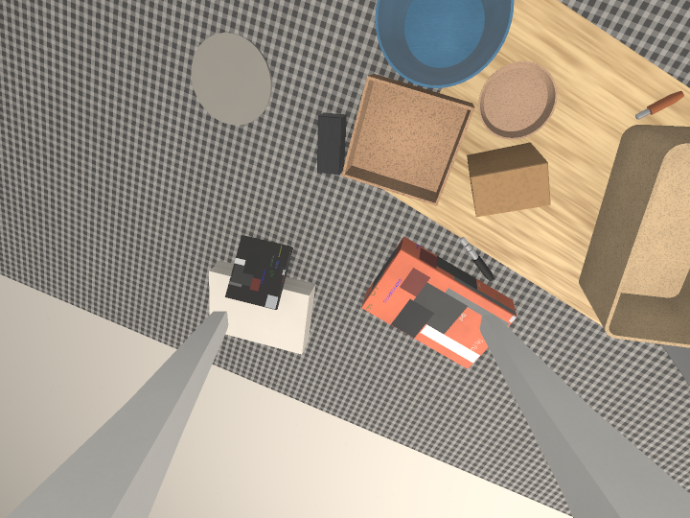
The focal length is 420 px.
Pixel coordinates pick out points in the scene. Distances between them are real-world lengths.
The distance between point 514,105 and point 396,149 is 120 millimetres.
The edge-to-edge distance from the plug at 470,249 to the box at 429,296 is 8 millimetres.
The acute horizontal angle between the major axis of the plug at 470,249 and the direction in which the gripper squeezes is 49°.
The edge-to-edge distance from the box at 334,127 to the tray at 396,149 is 6 millimetres.
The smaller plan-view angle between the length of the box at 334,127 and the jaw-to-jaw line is 89°.
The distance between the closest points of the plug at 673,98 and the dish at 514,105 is 73 millimetres.
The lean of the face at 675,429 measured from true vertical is 90°.
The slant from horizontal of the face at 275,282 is 33°.
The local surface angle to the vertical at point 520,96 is 90°.
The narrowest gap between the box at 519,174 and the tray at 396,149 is 13 millimetres.
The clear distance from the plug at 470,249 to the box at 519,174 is 54 millimetres.
